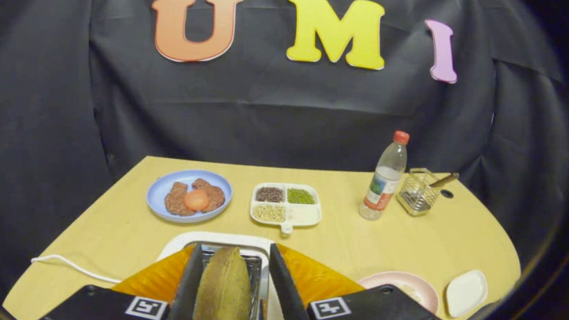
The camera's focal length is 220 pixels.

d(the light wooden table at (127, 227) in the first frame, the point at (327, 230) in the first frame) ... 41.5 centimeters
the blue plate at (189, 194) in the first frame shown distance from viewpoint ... 46.6 centimeters
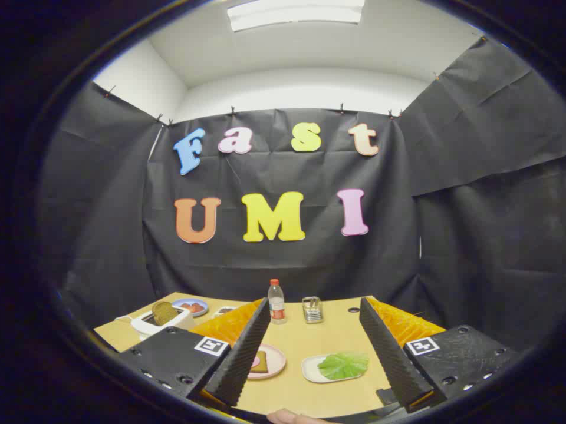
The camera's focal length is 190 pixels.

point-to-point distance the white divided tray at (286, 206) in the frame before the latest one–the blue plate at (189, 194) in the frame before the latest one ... 22.3 centimeters
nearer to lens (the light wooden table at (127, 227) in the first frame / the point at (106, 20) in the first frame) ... the light wooden table at (127, 227) in the first frame
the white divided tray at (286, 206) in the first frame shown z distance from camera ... 49.6 centimeters
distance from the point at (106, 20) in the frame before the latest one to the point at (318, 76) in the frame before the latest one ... 79.3 centimeters
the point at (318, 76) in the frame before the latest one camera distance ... 70.0 centimeters
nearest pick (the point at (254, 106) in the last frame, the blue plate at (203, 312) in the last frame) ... the blue plate at (203, 312) in the last frame
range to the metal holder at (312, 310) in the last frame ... 66.2 centimeters
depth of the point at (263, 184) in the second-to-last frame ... 56.8 centimeters
